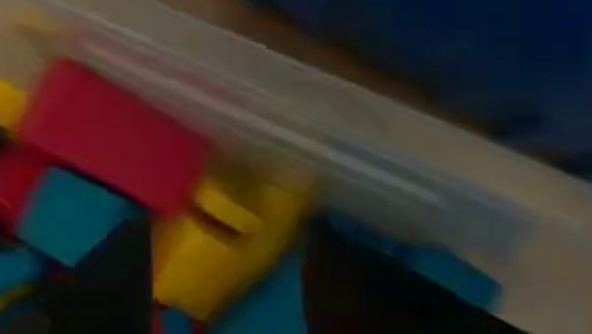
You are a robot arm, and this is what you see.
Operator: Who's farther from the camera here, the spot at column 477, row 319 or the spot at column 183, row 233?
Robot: The spot at column 183, row 233
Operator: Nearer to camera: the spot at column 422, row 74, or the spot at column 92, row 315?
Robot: The spot at column 92, row 315
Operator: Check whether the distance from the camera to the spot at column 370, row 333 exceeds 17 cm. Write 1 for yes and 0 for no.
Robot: 0
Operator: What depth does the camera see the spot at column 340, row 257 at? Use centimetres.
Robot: 9.3 cm
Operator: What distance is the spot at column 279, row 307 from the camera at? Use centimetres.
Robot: 22.7 cm
